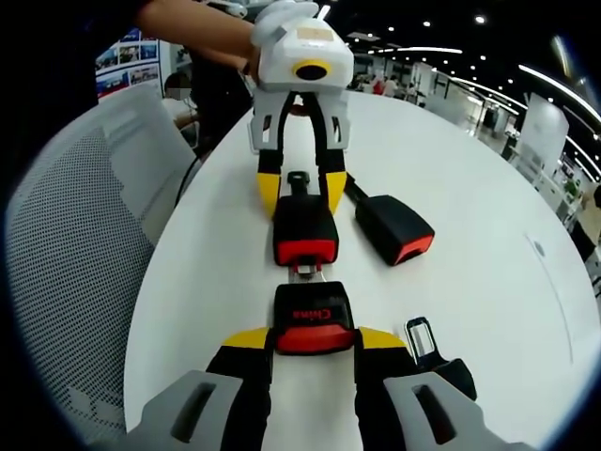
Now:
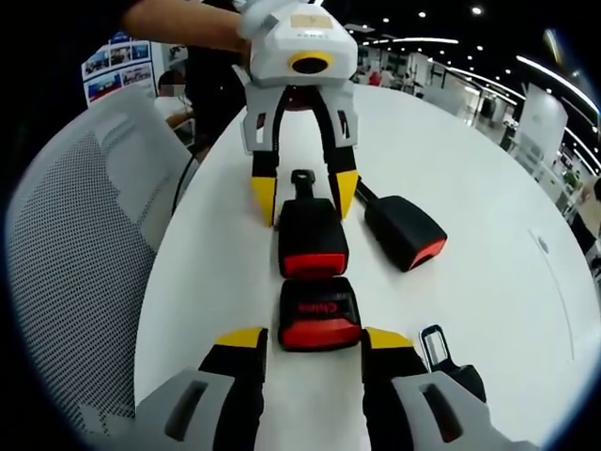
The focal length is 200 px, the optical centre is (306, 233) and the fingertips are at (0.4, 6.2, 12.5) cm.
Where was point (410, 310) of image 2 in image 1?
[397, 302]
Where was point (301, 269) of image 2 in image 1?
[292, 257]
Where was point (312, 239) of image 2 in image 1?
[306, 230]
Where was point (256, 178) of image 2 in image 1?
[262, 175]
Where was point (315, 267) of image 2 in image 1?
[307, 254]
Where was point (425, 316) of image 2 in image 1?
[411, 308]
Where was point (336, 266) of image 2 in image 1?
[327, 254]
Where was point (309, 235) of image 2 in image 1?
[303, 226]
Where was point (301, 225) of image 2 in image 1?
[296, 217]
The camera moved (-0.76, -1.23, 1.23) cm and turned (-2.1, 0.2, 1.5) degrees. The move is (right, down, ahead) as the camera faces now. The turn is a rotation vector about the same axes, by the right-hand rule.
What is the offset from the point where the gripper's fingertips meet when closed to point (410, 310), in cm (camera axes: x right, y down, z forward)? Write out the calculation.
Same point in image 1: (397, 302)
Lens distortion: too large to triangulate
Depth ≈ 13.9 cm
Right of the camera ≈ 8.5 cm
Down from the camera ≈ 6.3 cm
From the fingertips = (right, down, depth) − fingertips = (8.5, 6.3, 13.9) − (0.4, 6.2, 12.5) = (8.1, 0.1, 1.4) cm
Between the fingers? no
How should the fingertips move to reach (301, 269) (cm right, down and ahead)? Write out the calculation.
Same point in image 1: (292, 257)
Lens distortion: small
Without the rotation = (292, 257) rotated by (2.1, -0.2, -1.5) degrees = (292, 250)
Parallax in y = 250 − 269 = -19 px
Pixels from centre = 250 − 233 = 17 px
Depth = (focal length × move down − pixels from centre × move ahead) ÷ parallax = (200 × (-1.23) − 17 × 1.23) ÷ (-19) = (-246 − 20.91) ÷ (-19) = -266.91 ÷ (-19) = 14.0 cm
Right of the camera = (x − centre x) × depth ÷ focal length = (301 − 306) × 14.0 ÷ 200 = -0.3 cm
Down from the camera = (y − centre y) × depth ÷ focal length = (269 − 233) × 14.0 ÷ 200 = 2.5 cm
From the fingertips = (right, down, depth) − fingertips = (-0.3, 2.5, 14.0) − (0.4, 6.2, 12.5) = (-0.7, -3.7, 1.5) cm
Between the fingers? no
